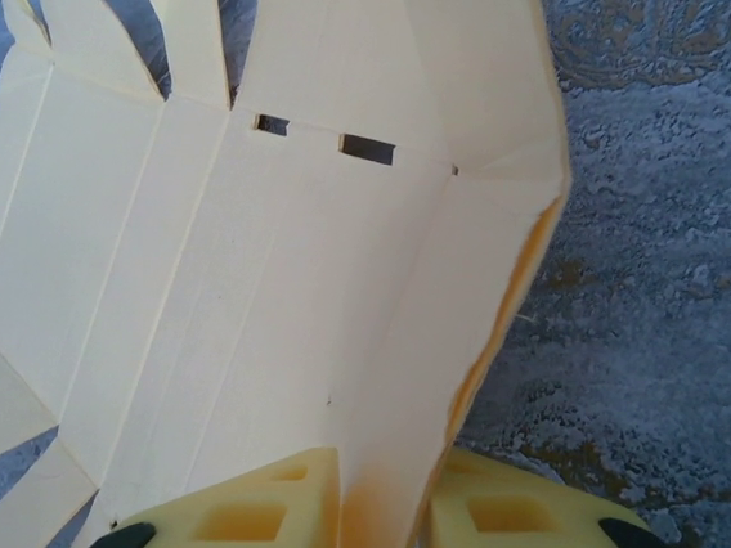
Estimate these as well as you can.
(1) How far away does point (698, 420) sit from the point where this was shot?
1: 0.09 meters 2: 0.14 meters
Solution: 1
(2) checking depth order, point (426, 229) or point (476, 494) nearer the camera?
1: point (476, 494) 2: point (426, 229)
Solution: 1
(3) Guess how far point (394, 288) is from the lens.
1: 0.19 meters 2: 0.31 meters 3: 0.12 meters 4: 0.07 meters
Solution: 3
(4) Can you measure point (426, 229) to point (169, 209)?
1: 0.40 meters 2: 0.16 meters 3: 0.25 meters 4: 0.10 meters
Solution: 4
(5) Depth to point (169, 209), please.
1: 0.09 meters 2: 0.17 meters
Solution: 2
